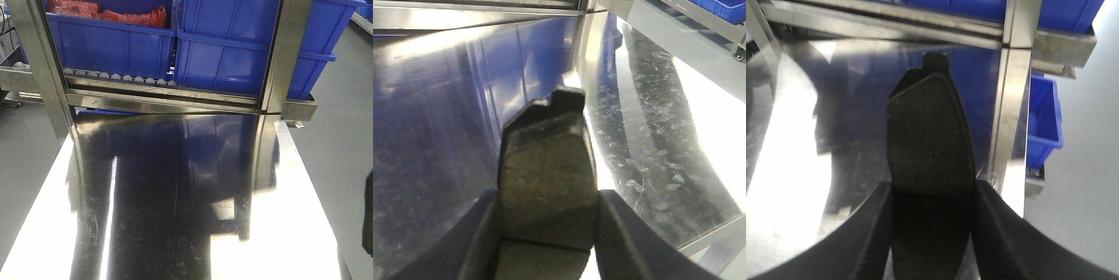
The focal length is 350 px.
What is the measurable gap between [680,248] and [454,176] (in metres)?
0.251

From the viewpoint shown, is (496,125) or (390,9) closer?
(496,125)

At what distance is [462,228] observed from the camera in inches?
3.51

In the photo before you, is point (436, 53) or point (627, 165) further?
point (436, 53)

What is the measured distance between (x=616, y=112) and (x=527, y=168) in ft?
1.457

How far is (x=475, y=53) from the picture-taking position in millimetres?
605

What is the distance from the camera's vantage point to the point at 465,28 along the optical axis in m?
0.667

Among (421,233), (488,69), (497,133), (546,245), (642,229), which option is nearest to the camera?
(642,229)

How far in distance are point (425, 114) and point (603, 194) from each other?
1.336 ft

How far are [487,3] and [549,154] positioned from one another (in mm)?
690

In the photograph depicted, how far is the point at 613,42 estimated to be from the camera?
28.12 inches

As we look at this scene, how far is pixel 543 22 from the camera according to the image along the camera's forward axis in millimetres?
740

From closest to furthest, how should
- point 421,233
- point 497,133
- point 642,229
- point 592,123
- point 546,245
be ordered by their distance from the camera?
point 642,229 < point 546,245 < point 421,233 < point 497,133 < point 592,123

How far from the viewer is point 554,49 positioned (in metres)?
0.660

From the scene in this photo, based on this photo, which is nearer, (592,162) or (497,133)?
(592,162)

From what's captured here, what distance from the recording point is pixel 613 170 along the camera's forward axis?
1.454ft

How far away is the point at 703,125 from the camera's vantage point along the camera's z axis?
1.771 feet

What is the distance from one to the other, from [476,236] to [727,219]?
0.398 m

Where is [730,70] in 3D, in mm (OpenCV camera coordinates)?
(1200, -490, 2472)

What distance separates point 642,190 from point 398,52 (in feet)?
1.459

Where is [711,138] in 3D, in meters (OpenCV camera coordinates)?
(0.223, -0.003, 0.520)

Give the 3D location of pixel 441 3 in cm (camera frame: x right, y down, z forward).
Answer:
(-22.8, -26.5, 66.1)

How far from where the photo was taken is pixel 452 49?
23.74 inches
